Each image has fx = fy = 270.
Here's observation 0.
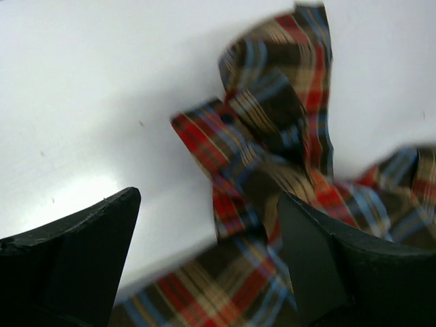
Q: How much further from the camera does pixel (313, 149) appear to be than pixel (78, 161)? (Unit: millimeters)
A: 52 mm
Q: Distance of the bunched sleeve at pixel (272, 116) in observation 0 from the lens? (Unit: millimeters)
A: 244 mm
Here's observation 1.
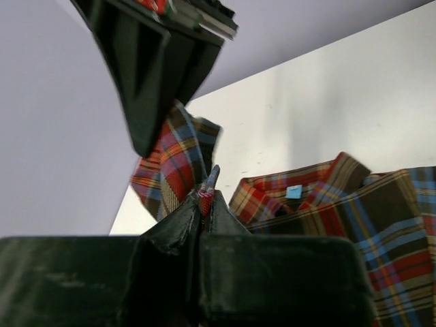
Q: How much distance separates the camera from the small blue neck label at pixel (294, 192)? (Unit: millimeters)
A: 369 mm
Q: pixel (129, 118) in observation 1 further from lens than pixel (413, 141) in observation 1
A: no
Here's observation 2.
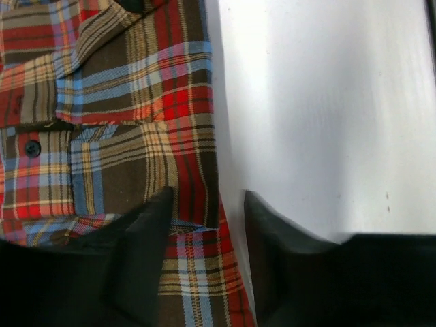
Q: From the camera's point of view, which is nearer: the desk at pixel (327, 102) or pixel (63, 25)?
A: the desk at pixel (327, 102)
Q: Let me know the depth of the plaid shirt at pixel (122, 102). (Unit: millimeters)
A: 176 mm
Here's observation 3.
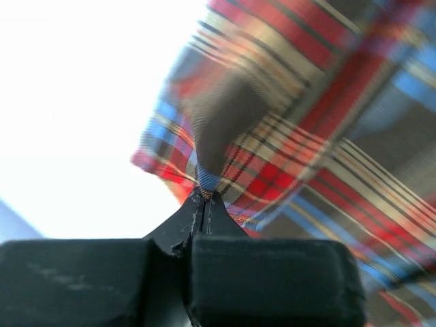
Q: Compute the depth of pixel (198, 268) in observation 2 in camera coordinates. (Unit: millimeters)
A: 165 mm
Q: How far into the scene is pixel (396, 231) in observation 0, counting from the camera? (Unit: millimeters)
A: 309 mm
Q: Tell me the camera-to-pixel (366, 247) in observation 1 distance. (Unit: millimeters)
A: 282 mm
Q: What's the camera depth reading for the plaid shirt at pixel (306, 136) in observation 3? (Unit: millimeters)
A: 165 mm
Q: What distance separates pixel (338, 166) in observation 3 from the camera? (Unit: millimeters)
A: 174 mm
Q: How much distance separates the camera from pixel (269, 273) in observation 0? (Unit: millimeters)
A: 278 mm
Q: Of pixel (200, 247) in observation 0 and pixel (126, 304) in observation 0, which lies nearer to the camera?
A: pixel (126, 304) in observation 0
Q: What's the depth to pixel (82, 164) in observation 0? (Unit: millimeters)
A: 247 mm
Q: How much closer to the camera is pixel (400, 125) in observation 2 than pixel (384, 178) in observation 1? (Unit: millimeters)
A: 129 mm
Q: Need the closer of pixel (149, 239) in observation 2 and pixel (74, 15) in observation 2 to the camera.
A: pixel (149, 239) in observation 2
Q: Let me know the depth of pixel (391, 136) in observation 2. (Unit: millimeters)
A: 162 mm
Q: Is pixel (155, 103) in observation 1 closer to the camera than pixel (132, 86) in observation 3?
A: yes
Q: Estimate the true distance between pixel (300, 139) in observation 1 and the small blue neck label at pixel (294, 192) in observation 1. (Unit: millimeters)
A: 103 mm
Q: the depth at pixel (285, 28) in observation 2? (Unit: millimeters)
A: 185 mm
